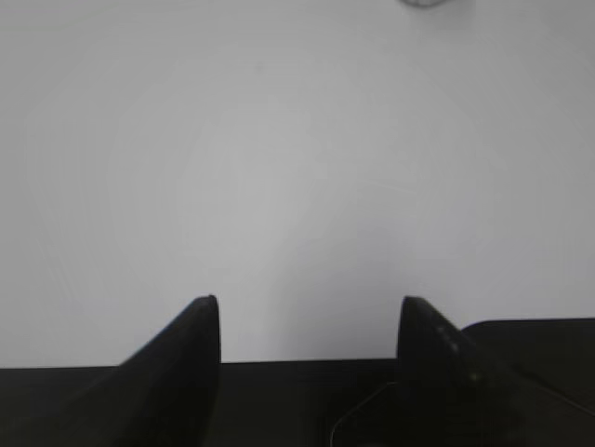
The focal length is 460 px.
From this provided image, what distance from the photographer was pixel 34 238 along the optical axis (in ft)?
1.109

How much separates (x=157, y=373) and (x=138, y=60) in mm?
342

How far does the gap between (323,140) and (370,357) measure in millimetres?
164

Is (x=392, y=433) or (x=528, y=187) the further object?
(x=528, y=187)

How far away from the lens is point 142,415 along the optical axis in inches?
2.72

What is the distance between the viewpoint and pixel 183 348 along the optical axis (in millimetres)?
90

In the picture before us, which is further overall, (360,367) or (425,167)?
(425,167)

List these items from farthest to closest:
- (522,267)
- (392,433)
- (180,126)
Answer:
(180,126)
(522,267)
(392,433)

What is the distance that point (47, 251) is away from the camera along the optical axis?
1.102ft

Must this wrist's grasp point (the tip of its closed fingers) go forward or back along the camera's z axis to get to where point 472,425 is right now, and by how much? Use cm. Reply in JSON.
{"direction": "back", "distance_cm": 4.8}

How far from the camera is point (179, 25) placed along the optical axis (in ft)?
1.244

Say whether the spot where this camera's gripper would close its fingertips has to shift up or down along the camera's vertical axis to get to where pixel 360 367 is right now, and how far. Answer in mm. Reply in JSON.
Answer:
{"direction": "down", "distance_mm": 75}

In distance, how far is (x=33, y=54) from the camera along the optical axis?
0.373 metres

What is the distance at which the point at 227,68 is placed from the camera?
0.370 metres

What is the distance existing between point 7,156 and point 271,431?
0.920 feet

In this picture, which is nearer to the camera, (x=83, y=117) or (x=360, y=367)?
(x=360, y=367)

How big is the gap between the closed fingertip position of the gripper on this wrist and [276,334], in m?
0.211

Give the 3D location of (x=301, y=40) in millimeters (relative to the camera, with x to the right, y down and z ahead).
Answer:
(3, -137, 376)

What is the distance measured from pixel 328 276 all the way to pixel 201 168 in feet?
0.416

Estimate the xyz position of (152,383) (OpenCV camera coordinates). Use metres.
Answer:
(-0.025, 0.030, 0.078)

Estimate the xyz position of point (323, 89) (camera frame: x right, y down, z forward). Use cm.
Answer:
(2.1, -9.4, 36.6)

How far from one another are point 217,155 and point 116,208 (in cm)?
8.4

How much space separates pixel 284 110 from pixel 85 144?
156mm

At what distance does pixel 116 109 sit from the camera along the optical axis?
1.188 ft

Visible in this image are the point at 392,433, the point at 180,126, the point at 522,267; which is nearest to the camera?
the point at 392,433

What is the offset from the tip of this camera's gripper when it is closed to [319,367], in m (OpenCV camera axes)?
(0.012, 0.075, 0.198)

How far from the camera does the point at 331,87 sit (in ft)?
1.204
